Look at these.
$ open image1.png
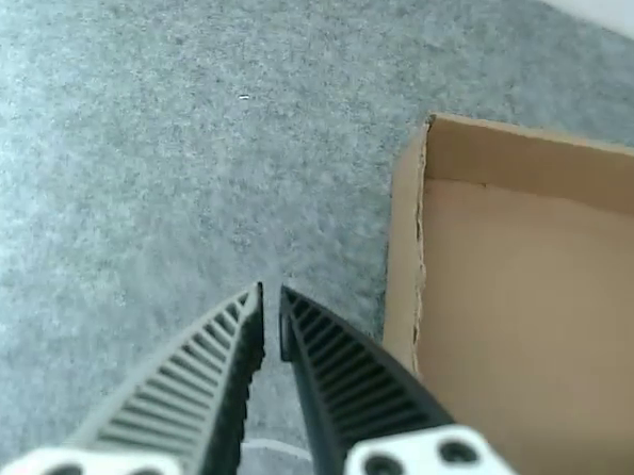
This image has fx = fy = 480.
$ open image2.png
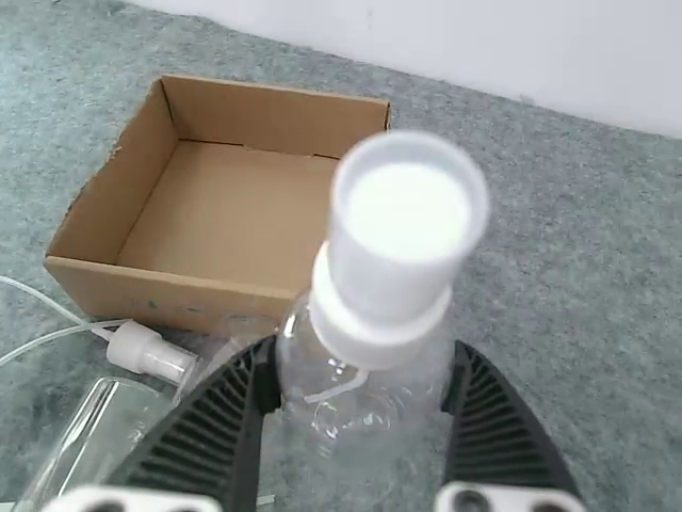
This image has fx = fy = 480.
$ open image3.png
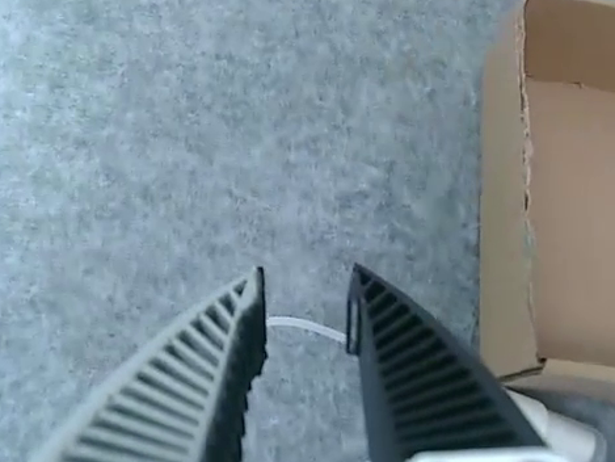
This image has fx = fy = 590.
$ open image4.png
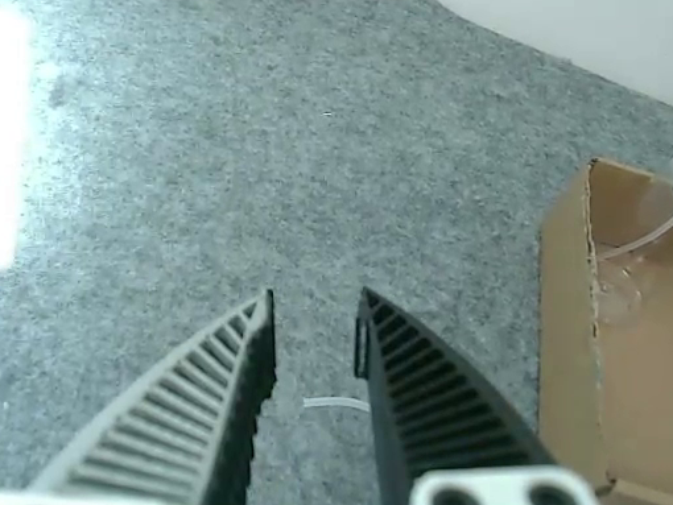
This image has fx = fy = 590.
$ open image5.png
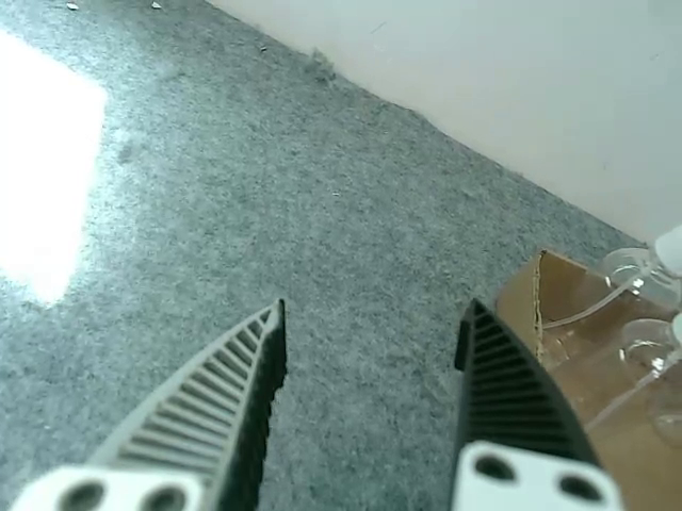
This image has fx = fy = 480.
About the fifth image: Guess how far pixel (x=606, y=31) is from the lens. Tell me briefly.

Roughly 16.8 inches.

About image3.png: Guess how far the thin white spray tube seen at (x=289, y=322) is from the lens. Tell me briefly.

Roughly 8.7 inches.

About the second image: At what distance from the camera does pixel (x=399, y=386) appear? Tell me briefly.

About 4.3 inches.

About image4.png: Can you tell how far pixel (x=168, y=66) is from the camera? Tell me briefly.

12.3 inches from the camera.

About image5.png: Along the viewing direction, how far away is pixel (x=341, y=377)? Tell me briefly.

Looks like 12.4 inches.

